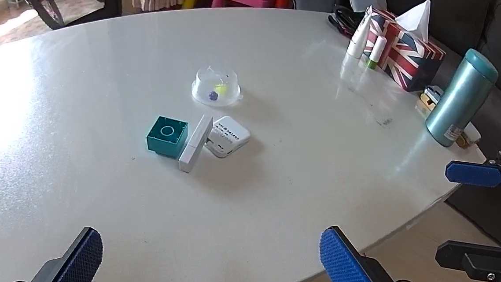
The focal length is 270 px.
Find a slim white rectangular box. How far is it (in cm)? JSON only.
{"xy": [194, 143], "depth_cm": 24.9}
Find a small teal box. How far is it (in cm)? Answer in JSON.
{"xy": [167, 134], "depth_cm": 26.1}
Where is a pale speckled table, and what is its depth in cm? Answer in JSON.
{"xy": [67, 141], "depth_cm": 26.8}
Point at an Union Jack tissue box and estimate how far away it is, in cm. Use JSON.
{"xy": [409, 53], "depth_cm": 37.2}
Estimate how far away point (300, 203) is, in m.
0.244
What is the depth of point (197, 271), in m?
0.198
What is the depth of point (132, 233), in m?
0.213
